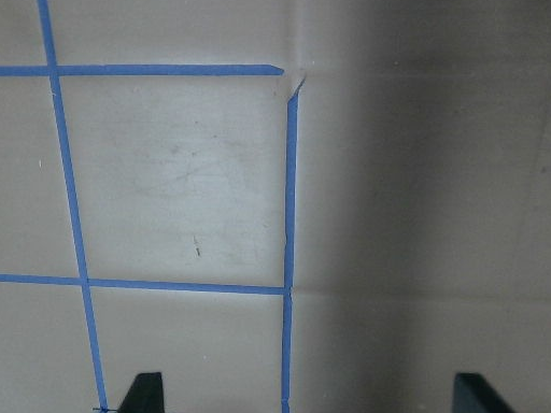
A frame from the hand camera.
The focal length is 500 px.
Prompt: Distance of the surface at [345, 273] from the lens?
Response: approx. 546 mm

Prompt: Distance of the surface at [153, 256] from the lens?
Response: approx. 556 mm

Prompt: Distance of the surface at [429, 345] from the lens?
Response: approx. 571 mm

Prompt: Distance of the surface at [138, 299] from the lens?
Response: approx. 578 mm

Prompt: Distance of the surface at [95, 385] from the lens?
Response: approx. 630 mm

Prompt: Distance of the surface at [157, 152] from the lens?
Response: approx. 513 mm

